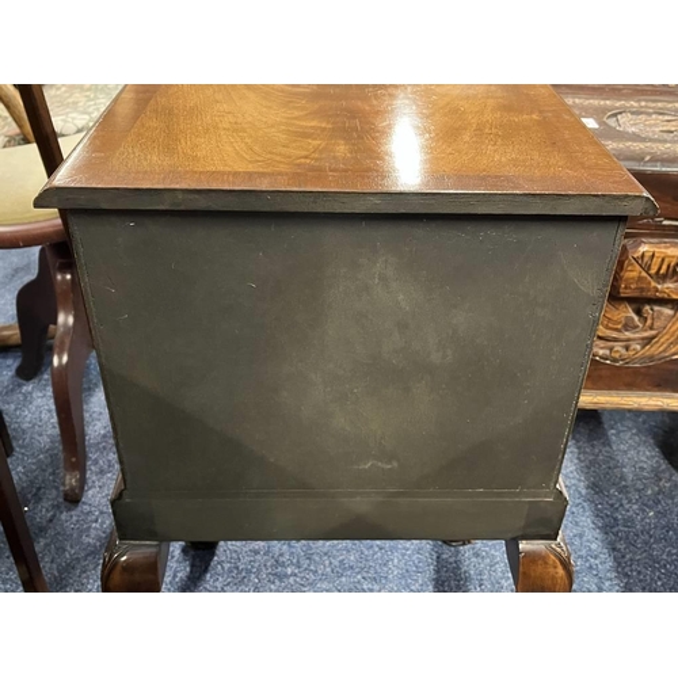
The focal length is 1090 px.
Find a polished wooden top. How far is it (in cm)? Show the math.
Location: (345, 151)
Edges: (79, 151), (637, 183)
Apparent size = √((637 - 79)² + (183 - 151)²) = 559 px
Real size ≈ 46.0 cm
Depth = focal length · real size / apparent size = 1090 · 46.0 / 559 = 89.7 cm
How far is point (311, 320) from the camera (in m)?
0.899
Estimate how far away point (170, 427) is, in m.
0.958
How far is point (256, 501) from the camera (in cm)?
100.0
